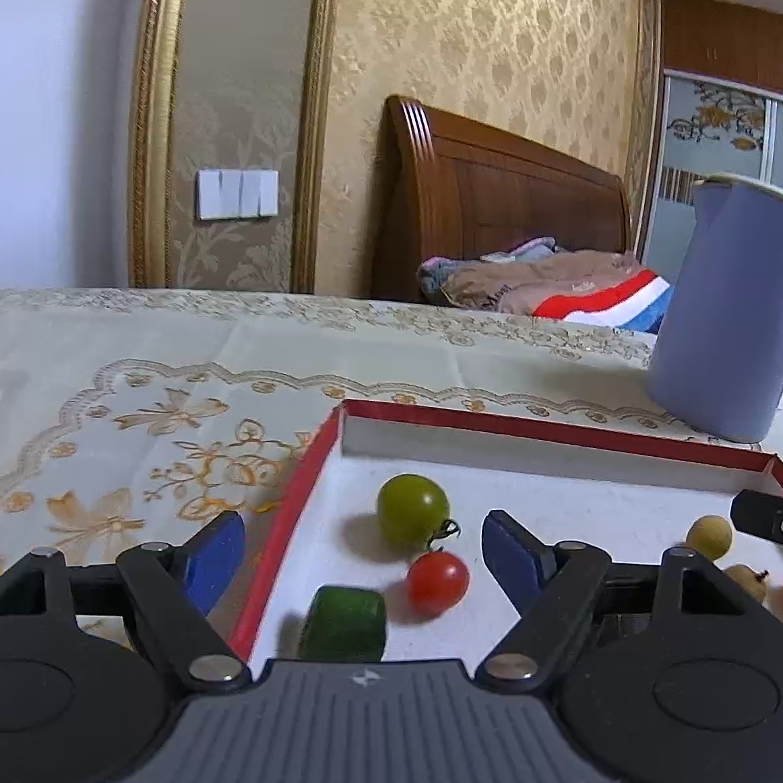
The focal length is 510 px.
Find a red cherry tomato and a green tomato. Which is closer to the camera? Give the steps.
Red cherry tomato: pixel (436, 583), depth ≈ 19.1 cm
Green tomato: pixel (412, 509), depth ≈ 22.4 cm
Compare the depths: 19.1 < 22.4
Closer to the camera: red cherry tomato
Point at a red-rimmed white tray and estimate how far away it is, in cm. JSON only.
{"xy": [295, 496], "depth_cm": 22.1}
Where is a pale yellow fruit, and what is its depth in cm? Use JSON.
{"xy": [709, 536], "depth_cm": 22.0}
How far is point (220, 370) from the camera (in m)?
0.392
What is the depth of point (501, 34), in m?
1.276
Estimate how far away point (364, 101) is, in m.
1.039
